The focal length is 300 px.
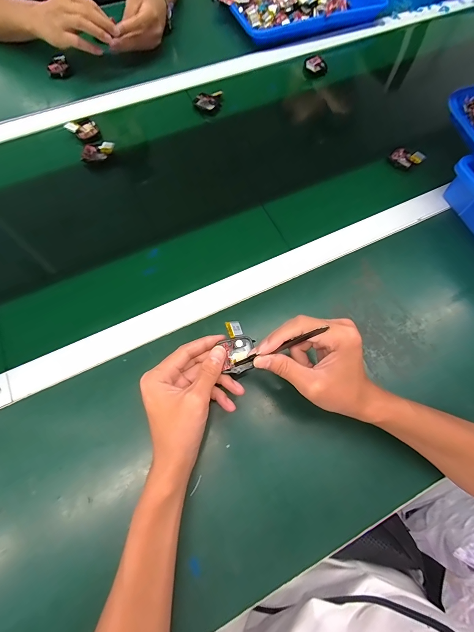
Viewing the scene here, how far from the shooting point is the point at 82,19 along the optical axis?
19.69 inches

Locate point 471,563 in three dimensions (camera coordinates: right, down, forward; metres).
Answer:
(0.412, 0.434, 0.531)

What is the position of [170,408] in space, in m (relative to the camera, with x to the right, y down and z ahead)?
(-0.063, 0.087, 0.286)

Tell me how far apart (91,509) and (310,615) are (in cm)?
24.6

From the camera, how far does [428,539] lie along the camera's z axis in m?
0.580

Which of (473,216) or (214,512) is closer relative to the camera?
(214,512)

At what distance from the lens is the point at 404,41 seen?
166.9cm

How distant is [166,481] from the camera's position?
275 mm

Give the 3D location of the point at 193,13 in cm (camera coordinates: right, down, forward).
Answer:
(-9.3, -65.2, 65.2)

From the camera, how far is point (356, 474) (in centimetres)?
34.2

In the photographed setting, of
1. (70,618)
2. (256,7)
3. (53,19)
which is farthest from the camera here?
(256,7)

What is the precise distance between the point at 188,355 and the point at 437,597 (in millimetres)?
420

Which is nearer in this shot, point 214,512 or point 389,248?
point 214,512

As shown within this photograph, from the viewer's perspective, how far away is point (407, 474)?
0.337 meters

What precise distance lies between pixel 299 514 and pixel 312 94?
1.234 meters

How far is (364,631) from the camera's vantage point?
30.4cm

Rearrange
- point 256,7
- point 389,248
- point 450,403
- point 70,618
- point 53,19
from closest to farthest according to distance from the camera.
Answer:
1. point 70,618
2. point 450,403
3. point 389,248
4. point 53,19
5. point 256,7

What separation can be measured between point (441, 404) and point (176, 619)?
37.1cm

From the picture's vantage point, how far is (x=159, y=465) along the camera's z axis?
0.280m

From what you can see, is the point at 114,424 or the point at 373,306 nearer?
the point at 114,424

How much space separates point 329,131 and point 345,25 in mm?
497

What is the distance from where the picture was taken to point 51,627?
285mm

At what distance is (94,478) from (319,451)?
255 millimetres
